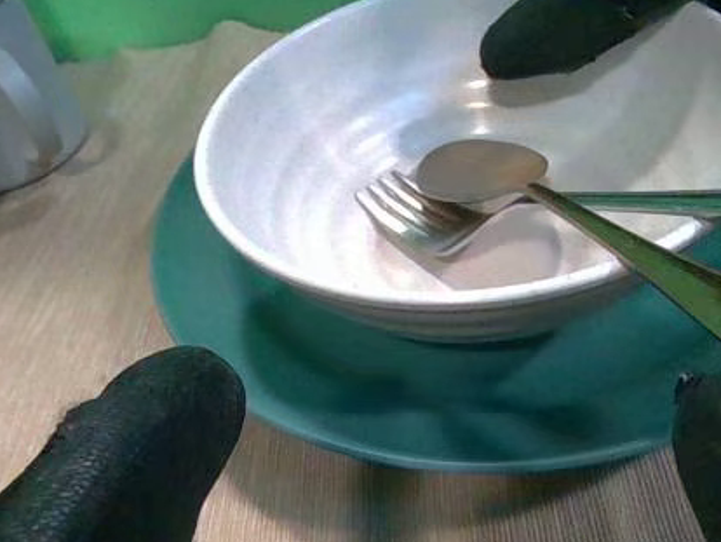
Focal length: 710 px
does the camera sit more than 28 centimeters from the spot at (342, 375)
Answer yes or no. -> no
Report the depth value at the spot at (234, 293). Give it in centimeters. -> 23.7
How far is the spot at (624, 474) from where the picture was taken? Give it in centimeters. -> 18.5
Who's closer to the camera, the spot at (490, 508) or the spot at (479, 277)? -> spot at (490, 508)
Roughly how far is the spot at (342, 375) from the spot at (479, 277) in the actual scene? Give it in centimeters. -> 5.5
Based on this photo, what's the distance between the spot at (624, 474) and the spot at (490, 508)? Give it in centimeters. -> 3.8
